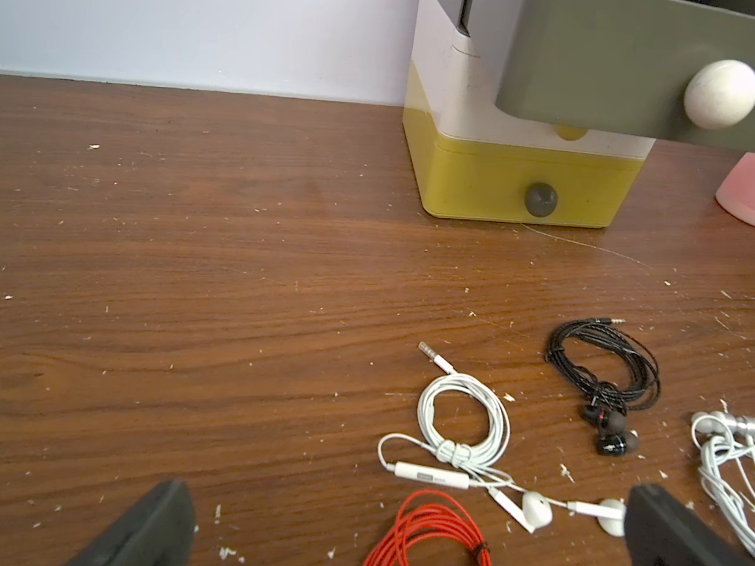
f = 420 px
Up or down, and how much, to bring the fingers in line with the red coil at pixel <427, 547> in the wrist camera picture?
=> down by 11.2 centimeters
how far is the red coil at pixel <427, 547> in front of gripper along the direction its pointing
=> around 5.4 centimeters
how much left or right till im lined up with the red coil at pixel <427, 547>
=> right by 0.4 centimeters
